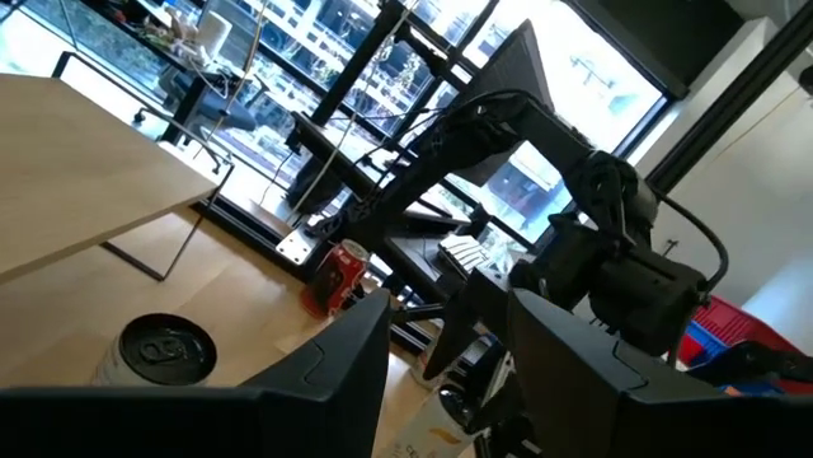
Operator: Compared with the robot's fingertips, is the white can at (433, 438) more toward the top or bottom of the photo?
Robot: bottom
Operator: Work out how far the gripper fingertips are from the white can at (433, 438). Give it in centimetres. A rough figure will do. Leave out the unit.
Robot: 33
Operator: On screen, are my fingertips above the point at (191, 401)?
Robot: yes
